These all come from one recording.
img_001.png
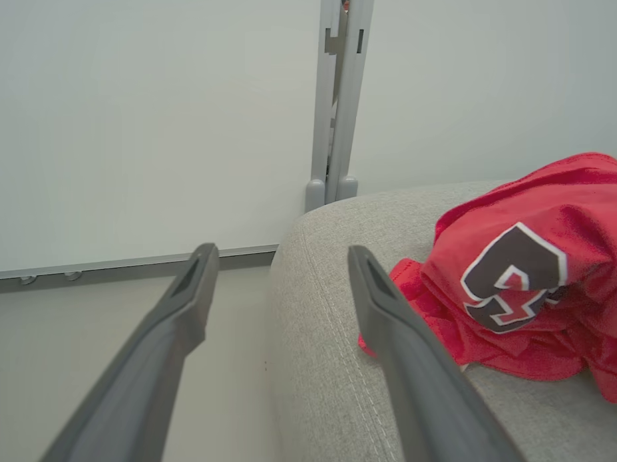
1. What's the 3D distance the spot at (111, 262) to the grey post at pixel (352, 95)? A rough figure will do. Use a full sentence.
The distance from the spot at (111, 262) to the grey post at pixel (352, 95) is 56 centimetres.
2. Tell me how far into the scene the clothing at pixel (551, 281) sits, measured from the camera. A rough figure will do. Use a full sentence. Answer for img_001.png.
As far as I can tell, the clothing at pixel (551, 281) is 15 centimetres from the camera.
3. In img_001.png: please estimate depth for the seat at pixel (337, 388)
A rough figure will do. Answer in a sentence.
The distance from the camera to the seat at pixel (337, 388) comes out to 23 centimetres.
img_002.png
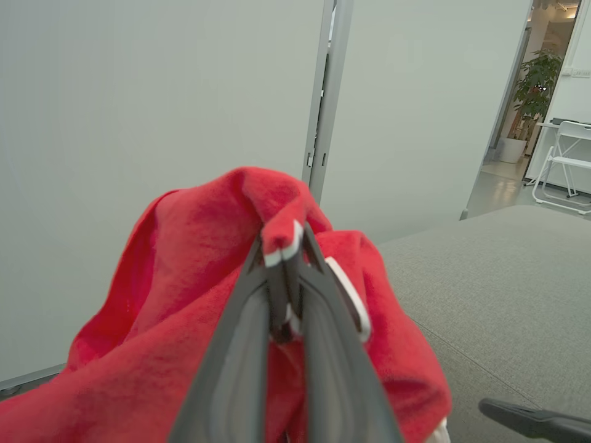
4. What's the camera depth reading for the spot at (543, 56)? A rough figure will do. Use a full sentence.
Along the camera's viewing axis, the spot at (543, 56) is 335 centimetres out.
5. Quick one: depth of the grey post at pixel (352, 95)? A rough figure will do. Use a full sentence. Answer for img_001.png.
The z-distance from the camera to the grey post at pixel (352, 95) is 55 centimetres.
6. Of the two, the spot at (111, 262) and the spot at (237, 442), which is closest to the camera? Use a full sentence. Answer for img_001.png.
Out of the spot at (111, 262) and the spot at (237, 442), closest to the camera is the spot at (237, 442).
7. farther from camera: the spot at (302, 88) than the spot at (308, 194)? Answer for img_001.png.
No
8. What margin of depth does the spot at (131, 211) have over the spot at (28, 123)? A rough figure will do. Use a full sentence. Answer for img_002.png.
From the viewpoint, the spot at (131, 211) is farther than the spot at (28, 123) by approximately 14 centimetres.
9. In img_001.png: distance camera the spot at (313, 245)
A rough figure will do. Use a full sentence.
The spot at (313, 245) appears at a camera distance of 33 centimetres.
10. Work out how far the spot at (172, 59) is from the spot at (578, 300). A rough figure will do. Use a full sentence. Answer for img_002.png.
A string stretched from the spot at (172, 59) to the spot at (578, 300) would measure 80 centimetres.
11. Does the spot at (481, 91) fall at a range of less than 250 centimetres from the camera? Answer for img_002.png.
Yes
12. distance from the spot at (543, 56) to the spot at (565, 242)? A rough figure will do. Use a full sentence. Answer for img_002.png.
The distance of the spot at (543, 56) from the spot at (565, 242) is about 382 centimetres.
